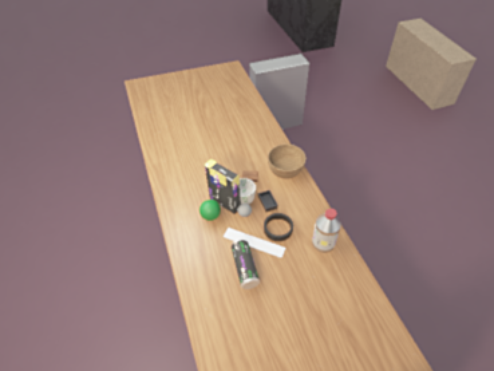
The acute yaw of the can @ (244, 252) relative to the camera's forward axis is 12 degrees.
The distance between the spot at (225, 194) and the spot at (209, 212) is 7.2 centimetres.
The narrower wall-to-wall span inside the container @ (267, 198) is 3.6 centimetres.
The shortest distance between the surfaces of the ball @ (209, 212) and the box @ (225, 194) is 1.7 centimetres.
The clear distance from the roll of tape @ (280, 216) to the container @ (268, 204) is 2.8 centimetres.
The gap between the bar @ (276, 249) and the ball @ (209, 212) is 4.7 centimetres.
